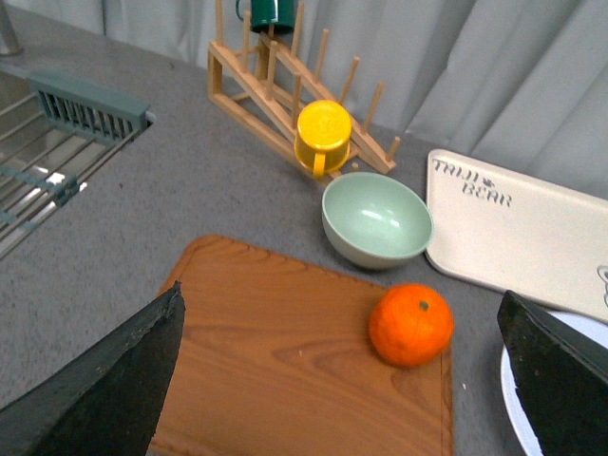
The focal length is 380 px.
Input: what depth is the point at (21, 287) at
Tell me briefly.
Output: Maybe 14.3 inches.
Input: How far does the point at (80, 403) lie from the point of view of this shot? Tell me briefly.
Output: It's roughly 2.4 inches from the lens.
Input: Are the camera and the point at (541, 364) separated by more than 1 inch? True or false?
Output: true
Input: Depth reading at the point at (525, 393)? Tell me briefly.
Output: It's about 3.5 inches away.
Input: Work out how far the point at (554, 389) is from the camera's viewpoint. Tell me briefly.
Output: Around 3.1 inches.
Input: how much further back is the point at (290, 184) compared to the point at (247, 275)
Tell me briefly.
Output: About 5.1 inches further away.
